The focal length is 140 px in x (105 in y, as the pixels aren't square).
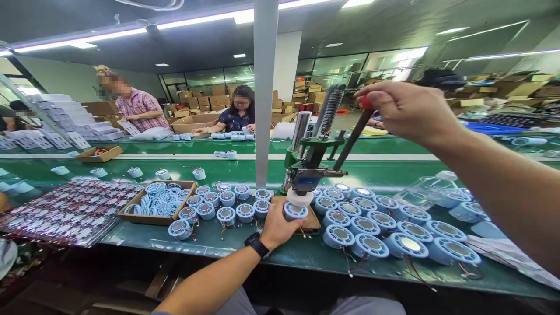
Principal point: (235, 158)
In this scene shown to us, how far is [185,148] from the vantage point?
1.40 meters

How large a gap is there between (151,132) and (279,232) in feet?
5.12

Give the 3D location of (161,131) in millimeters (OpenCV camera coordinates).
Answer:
(-762, -371, 1418)

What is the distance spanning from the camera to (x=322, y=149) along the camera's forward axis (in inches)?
10.09

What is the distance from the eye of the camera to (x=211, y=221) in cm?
46.1

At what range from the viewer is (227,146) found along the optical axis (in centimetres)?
123.1

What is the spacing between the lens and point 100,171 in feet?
2.59

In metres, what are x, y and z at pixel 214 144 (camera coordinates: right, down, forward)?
(-0.192, -0.174, 1.283)

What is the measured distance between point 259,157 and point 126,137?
1.88m

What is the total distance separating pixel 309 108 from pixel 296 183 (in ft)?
19.13

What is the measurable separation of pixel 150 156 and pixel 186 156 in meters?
0.30

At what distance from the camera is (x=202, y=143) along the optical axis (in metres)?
1.32

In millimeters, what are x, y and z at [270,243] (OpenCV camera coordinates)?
(81, 253, 311)

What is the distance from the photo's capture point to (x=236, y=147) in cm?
117.3

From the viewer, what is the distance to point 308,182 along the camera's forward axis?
314mm

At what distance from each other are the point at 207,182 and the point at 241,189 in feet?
0.82

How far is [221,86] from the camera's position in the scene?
15.722 ft
